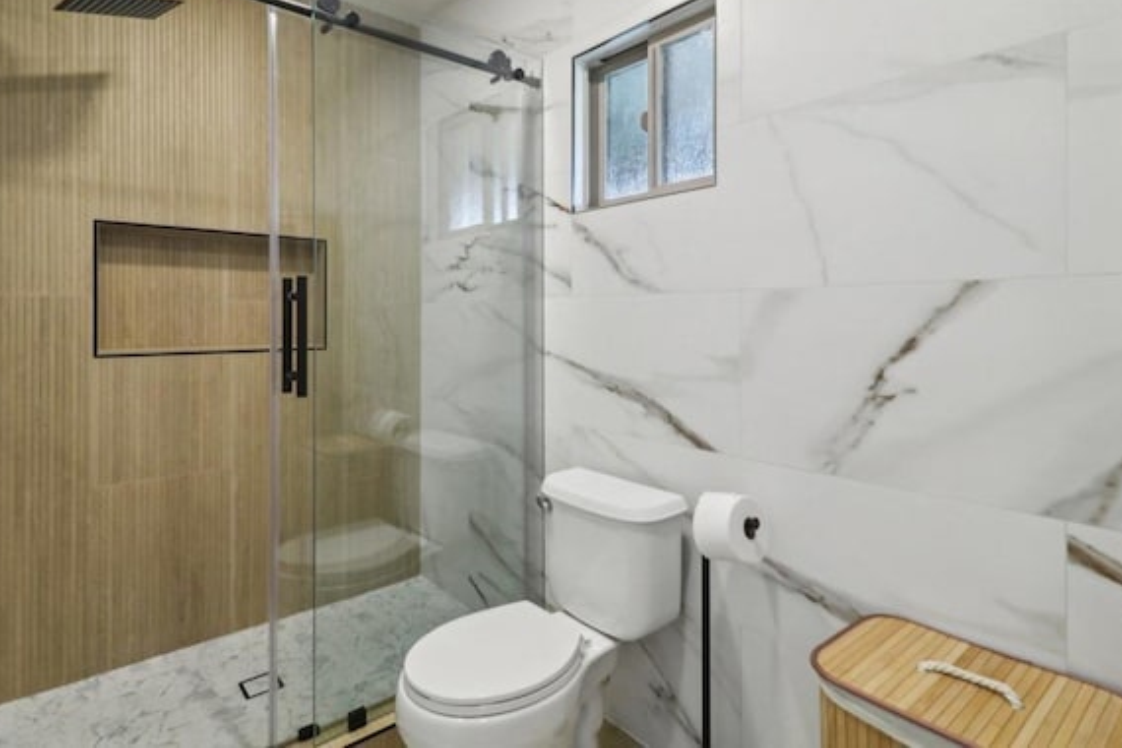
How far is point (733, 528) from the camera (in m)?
1.422
